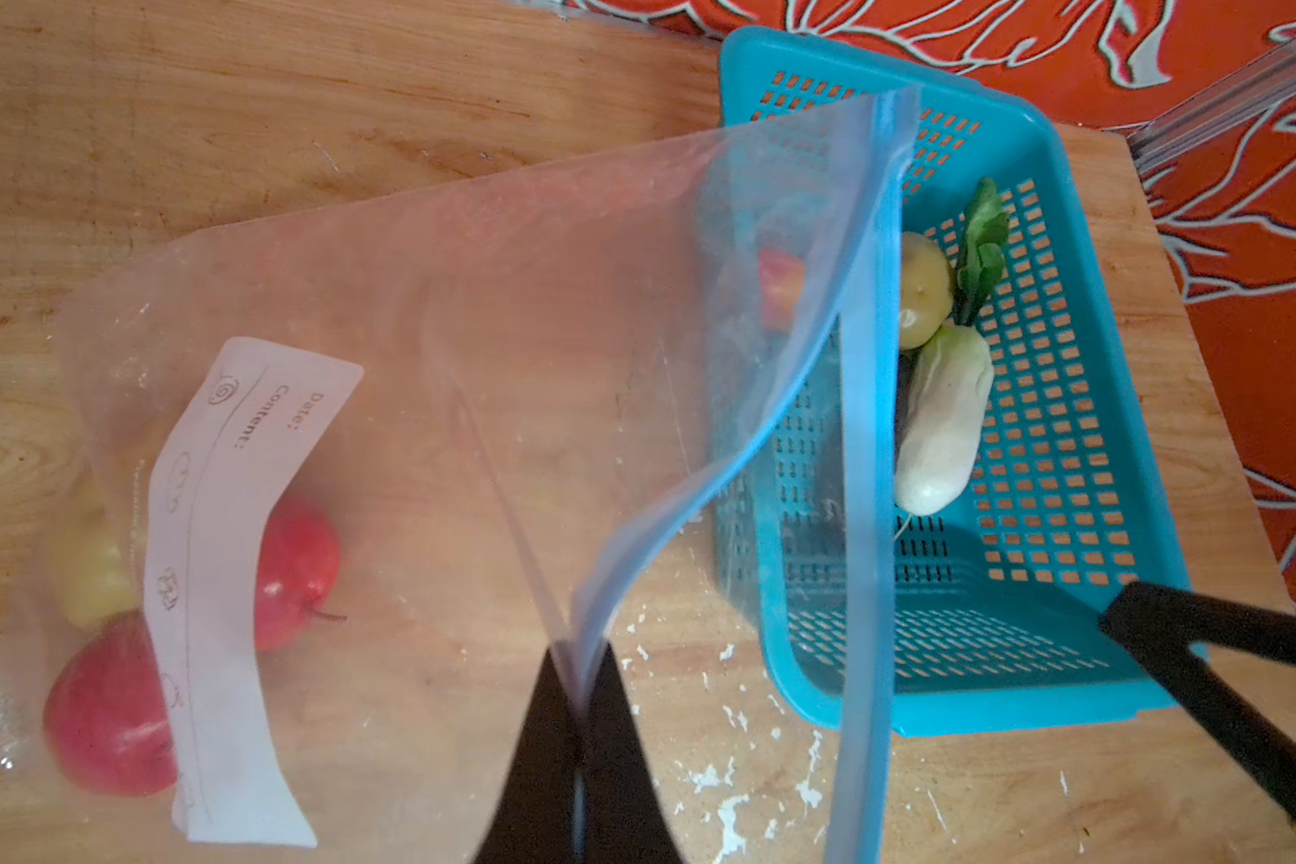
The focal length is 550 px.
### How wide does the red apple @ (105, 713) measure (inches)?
approx. 1.7 inches

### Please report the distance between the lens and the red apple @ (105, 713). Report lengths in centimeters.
approx. 20.6 centimeters

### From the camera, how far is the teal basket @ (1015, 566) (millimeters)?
approx. 364 millimeters

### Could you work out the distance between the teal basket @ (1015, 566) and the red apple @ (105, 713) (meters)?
approx. 0.494 meters

